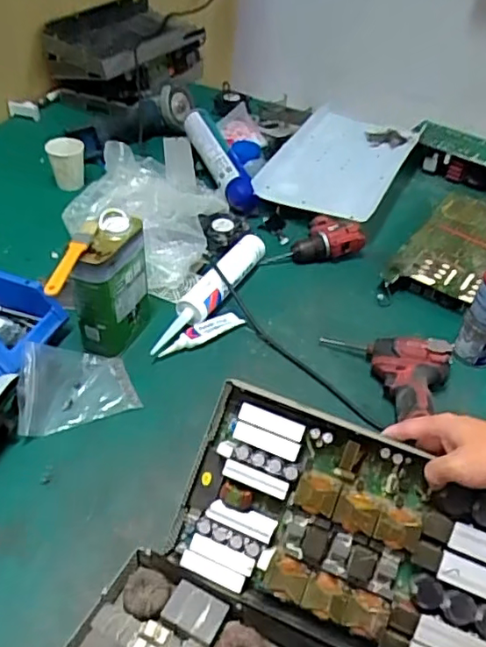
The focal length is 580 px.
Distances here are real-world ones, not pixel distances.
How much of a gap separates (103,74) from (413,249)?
0.824m

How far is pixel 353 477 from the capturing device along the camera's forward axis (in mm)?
599

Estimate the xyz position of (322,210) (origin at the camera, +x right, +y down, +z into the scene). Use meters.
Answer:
(0.155, -0.219, 1.125)

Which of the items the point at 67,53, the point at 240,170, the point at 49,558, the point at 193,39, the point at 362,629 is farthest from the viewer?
the point at 193,39

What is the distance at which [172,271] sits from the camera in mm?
973

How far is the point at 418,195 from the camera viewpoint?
1213 millimetres

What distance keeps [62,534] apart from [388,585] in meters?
0.363

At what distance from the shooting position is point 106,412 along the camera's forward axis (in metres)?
0.775

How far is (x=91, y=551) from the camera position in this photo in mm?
641

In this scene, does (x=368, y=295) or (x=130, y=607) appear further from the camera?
(x=368, y=295)

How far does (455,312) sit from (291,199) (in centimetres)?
38.7

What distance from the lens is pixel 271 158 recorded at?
1.187 meters

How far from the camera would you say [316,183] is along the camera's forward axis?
117.1cm

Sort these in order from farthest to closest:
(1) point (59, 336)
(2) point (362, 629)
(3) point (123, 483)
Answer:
(1) point (59, 336), (3) point (123, 483), (2) point (362, 629)

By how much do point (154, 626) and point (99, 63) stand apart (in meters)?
1.194

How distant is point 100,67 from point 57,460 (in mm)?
953

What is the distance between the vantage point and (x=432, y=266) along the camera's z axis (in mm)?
1011

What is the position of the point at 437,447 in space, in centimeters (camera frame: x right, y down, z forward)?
(19.6, 12.5, 57.1)

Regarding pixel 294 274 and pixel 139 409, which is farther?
pixel 294 274

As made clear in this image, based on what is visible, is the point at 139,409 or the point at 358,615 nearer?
the point at 358,615

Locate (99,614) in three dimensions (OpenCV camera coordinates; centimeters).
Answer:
(-14.1, 28.6, 56.0)

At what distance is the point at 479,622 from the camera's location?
52.6 cm

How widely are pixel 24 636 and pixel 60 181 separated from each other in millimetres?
848
